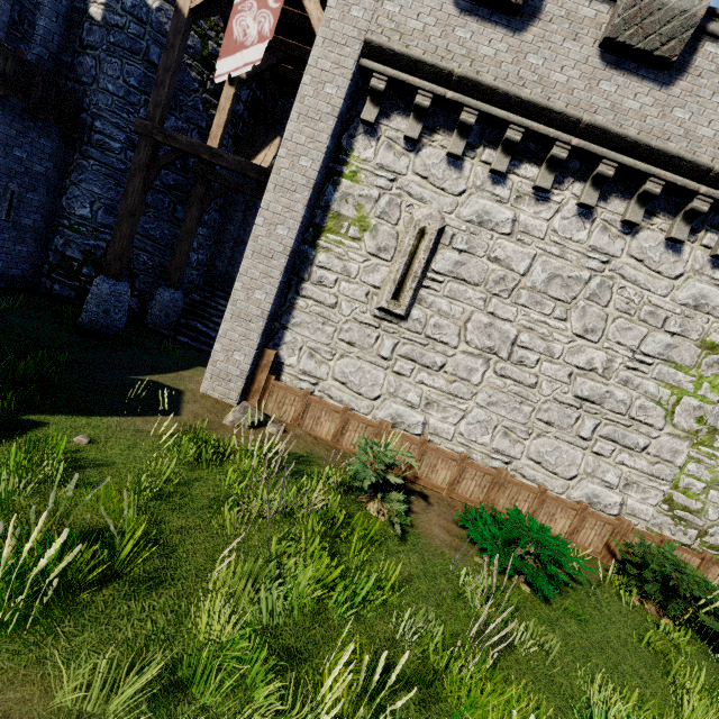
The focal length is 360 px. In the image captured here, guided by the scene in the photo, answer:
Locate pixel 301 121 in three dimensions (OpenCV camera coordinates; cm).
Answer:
(-122, -500, 756)

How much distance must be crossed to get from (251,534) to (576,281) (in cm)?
810

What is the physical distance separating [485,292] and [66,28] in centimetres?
1355

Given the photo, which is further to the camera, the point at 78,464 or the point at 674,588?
the point at 674,588

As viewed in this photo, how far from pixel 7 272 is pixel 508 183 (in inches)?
533

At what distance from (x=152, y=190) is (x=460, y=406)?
1157cm

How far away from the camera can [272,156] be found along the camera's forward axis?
13258 mm

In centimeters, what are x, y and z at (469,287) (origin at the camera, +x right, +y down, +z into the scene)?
(249, -165, 817)

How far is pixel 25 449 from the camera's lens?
4.32 metres

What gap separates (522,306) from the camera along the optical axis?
320 inches

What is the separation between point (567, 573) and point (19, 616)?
28.3 ft

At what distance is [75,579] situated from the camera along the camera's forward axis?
3240mm

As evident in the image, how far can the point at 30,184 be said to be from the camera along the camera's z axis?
9.94m

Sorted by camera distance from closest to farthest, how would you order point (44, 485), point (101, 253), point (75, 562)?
point (75, 562) < point (44, 485) < point (101, 253)

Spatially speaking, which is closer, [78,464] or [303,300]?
[78,464]

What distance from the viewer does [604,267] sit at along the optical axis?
7871 mm

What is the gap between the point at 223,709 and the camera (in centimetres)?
290

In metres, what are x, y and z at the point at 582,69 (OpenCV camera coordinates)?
(4.33, -5.65, 6.99)

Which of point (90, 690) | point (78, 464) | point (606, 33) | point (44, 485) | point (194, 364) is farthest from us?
point (194, 364)

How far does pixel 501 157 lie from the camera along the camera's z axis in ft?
25.1

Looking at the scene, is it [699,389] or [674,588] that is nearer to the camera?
[674,588]

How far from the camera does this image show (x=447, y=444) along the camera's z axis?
8.68 meters

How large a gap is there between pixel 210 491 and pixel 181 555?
4.14 ft
